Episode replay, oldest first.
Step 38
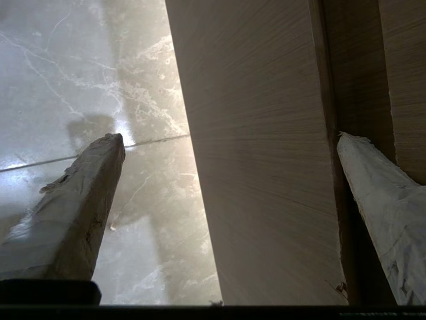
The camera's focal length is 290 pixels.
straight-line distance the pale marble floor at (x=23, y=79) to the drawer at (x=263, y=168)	47.3 centimeters
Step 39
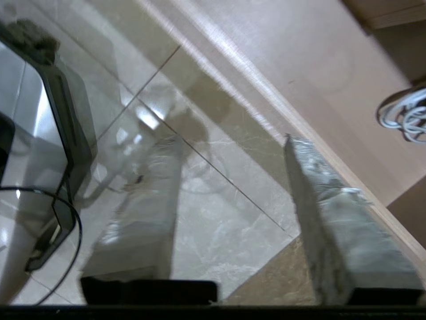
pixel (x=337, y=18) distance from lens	39.0 centimeters
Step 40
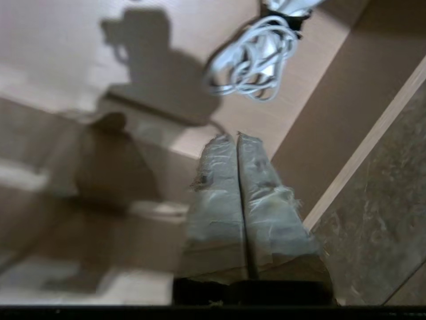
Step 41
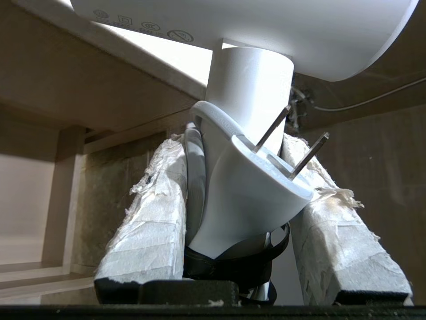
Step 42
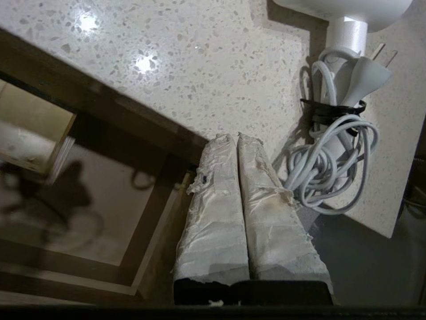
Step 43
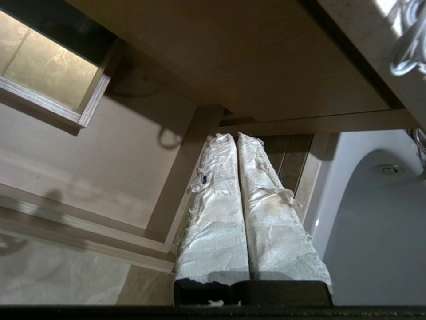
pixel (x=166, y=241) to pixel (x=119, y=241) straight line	13.0 centimeters
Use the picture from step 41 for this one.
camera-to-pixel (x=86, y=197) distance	84.3 centimeters
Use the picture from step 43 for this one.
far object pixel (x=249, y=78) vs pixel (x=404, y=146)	pixel (x=404, y=146)
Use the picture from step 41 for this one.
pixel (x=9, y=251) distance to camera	68.6 centimeters
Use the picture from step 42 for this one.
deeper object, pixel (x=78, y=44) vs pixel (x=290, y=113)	pixel (x=290, y=113)
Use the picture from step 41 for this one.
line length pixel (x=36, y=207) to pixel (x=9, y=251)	11.9 centimeters
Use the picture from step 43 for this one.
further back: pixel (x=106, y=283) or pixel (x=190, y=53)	pixel (x=106, y=283)
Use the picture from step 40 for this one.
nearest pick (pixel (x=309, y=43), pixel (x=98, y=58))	pixel (x=98, y=58)
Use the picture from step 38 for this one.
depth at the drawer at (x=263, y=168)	20.3 centimeters
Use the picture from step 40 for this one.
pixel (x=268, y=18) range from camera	32.2 centimeters
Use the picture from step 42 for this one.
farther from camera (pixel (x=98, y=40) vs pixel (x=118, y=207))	pixel (x=118, y=207)
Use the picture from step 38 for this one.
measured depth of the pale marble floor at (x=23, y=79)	48.0 centimeters
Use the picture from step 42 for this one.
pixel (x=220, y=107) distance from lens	23.4 centimeters
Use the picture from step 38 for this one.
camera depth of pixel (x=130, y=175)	53.9 centimeters
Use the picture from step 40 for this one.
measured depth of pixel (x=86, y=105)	32.6 centimeters
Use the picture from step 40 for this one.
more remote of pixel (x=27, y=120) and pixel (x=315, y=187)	pixel (x=315, y=187)
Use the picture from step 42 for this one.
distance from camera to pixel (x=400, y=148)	38.6 centimeters
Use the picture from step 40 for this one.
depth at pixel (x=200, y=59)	33.5 centimeters
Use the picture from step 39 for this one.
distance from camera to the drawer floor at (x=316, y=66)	40.5 centimeters
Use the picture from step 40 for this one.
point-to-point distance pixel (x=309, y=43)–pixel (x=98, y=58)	24.8 centimeters
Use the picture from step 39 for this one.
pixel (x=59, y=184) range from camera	49.6 centimeters
